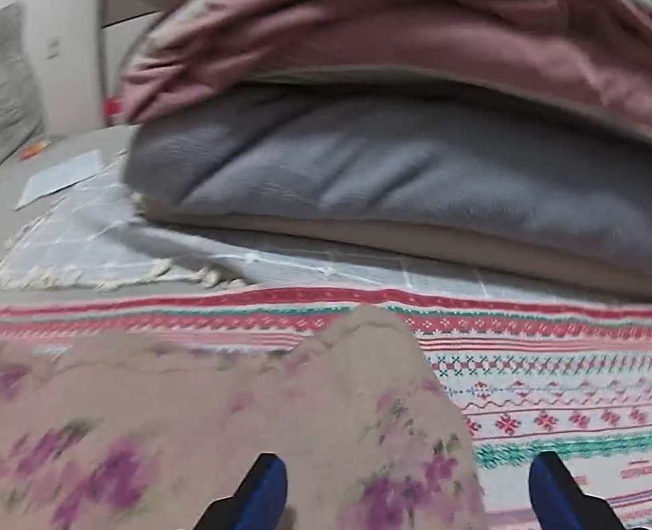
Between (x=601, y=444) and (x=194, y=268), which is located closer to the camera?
(x=601, y=444)

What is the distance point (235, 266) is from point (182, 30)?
0.27 m

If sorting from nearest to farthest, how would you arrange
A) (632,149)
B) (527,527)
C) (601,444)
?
(527,527) → (601,444) → (632,149)

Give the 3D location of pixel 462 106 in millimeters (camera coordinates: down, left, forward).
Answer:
(-160, -125, 371)

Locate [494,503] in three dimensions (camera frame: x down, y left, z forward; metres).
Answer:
(0.134, -0.093, 0.193)

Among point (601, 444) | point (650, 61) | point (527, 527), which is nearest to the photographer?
point (527, 527)

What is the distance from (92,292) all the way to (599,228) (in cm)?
50.8

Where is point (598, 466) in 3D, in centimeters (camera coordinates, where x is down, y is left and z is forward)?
(12.6, -17.3, 20.1)

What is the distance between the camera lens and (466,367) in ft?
0.94

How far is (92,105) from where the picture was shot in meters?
1.61

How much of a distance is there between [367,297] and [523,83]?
0.23m

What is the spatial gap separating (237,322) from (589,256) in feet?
1.08

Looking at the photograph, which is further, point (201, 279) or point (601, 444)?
point (201, 279)

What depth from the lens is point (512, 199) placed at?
0.35 m

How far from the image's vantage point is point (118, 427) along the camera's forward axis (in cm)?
20.8

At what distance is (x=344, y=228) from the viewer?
41.1cm

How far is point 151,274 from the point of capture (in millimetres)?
410

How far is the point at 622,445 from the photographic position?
0.21 m

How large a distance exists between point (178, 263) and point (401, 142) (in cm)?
25.5

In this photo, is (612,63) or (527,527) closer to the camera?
(527,527)

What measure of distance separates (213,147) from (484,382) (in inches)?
13.47

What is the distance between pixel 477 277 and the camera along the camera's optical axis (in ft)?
1.25

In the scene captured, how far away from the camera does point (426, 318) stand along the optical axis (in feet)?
1.09
